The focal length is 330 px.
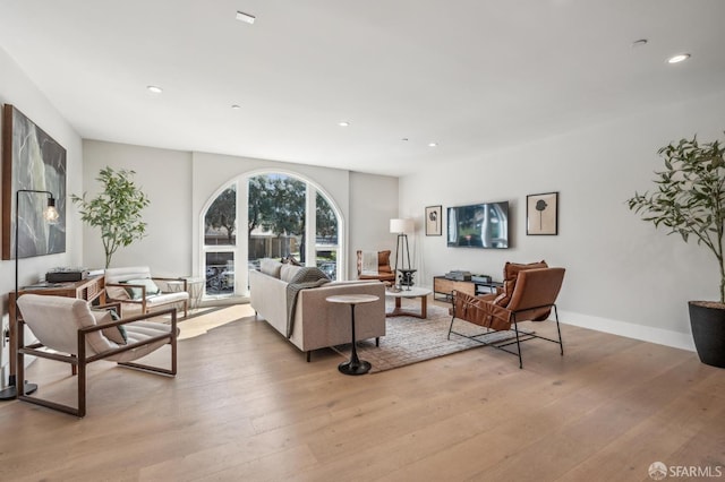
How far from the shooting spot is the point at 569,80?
10.2 ft

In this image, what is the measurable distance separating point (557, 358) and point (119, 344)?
3911 mm

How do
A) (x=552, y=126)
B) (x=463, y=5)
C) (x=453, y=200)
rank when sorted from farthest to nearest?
(x=453, y=200), (x=552, y=126), (x=463, y=5)

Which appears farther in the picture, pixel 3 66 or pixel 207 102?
pixel 207 102

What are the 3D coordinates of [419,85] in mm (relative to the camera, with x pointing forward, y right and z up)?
(3191, 545, 1485)

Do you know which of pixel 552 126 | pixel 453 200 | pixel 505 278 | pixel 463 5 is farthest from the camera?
pixel 453 200

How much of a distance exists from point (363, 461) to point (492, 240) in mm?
4470

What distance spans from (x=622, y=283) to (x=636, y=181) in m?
1.23

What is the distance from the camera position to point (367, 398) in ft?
8.21

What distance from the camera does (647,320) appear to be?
3881mm

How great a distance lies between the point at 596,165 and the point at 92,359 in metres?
5.56

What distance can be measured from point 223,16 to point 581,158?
448 cm

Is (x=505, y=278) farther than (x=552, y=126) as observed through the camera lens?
No

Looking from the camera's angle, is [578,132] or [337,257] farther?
[337,257]

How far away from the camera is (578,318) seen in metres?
4.53

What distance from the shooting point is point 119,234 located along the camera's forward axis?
475 centimetres

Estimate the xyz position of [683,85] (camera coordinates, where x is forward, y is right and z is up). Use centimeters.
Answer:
(320, 307, 149)

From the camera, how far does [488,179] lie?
5738 mm

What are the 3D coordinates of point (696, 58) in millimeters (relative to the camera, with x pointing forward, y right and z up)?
(2707, 2698, 1479)

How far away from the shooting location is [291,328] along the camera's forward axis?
3338mm

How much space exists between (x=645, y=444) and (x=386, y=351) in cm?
207

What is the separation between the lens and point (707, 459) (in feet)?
6.03

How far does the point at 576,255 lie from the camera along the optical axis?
4.54m
